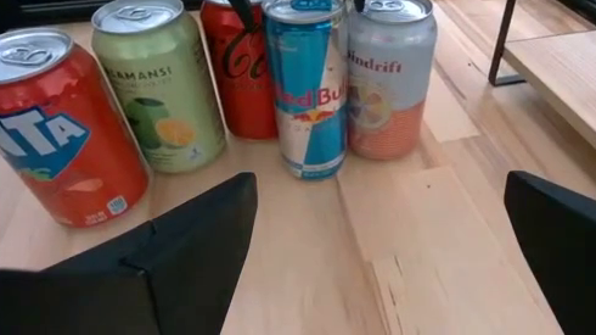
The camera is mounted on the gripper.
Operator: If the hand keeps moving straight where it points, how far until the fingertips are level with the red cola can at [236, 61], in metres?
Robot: 0.179 meters
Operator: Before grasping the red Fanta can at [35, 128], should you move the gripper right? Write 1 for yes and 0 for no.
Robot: 0
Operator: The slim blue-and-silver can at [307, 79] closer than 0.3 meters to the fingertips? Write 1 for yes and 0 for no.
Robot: 1
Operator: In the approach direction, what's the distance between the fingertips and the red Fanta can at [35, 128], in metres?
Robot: 0.096 meters
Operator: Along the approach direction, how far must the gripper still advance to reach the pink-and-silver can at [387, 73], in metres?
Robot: 0.163 meters
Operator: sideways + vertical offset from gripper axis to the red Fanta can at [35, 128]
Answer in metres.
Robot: Left: 0.177 meters, down: 0.022 meters
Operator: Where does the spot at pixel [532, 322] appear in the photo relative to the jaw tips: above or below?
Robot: Below
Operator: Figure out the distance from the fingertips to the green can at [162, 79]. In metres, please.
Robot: 0.195 meters
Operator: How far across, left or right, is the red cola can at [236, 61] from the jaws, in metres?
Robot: Left: 0.090 meters
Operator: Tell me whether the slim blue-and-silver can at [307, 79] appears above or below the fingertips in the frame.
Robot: Above
